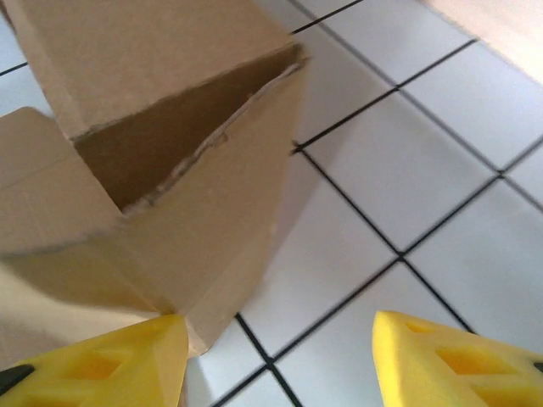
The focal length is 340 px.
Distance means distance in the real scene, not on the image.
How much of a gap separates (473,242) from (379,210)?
0.061 metres

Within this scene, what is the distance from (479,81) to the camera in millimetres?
270

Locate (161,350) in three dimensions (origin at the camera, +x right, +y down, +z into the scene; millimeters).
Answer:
(-25, 32, 75)

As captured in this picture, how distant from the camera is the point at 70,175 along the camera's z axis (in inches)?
8.82

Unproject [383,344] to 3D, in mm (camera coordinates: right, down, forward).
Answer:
(28, 35, 84)

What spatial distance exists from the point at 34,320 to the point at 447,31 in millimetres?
378

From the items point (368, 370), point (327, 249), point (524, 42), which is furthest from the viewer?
point (524, 42)

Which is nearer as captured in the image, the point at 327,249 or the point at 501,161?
the point at 327,249

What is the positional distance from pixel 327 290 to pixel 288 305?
25mm

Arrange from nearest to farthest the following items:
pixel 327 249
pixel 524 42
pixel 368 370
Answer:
pixel 368 370 < pixel 327 249 < pixel 524 42

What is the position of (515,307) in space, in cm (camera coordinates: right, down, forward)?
(14.2, 5.8, 19.2)

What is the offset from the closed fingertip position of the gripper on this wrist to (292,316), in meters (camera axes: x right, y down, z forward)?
(0.010, 0.028, 0.096)

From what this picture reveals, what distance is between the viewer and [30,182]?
8.70 inches

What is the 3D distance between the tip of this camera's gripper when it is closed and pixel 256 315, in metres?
0.100

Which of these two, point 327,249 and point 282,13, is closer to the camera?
point 327,249

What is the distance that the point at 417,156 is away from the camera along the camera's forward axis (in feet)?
0.779

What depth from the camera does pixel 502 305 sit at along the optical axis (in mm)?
193

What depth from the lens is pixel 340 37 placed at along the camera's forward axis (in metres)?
0.292

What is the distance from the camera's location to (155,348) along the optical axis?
0.237 ft

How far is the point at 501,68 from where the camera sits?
0.907 feet

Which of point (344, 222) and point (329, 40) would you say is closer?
point (344, 222)

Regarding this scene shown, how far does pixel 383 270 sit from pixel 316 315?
50 mm

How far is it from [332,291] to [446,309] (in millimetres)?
66

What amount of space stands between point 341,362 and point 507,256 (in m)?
0.124

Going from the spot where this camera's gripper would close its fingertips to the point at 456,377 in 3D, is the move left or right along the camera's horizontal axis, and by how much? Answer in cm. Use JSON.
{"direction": "right", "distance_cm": 3.0}

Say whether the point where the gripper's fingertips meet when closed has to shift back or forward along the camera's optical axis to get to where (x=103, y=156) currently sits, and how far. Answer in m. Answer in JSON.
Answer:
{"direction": "back", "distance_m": 0.033}

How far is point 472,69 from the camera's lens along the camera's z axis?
275mm
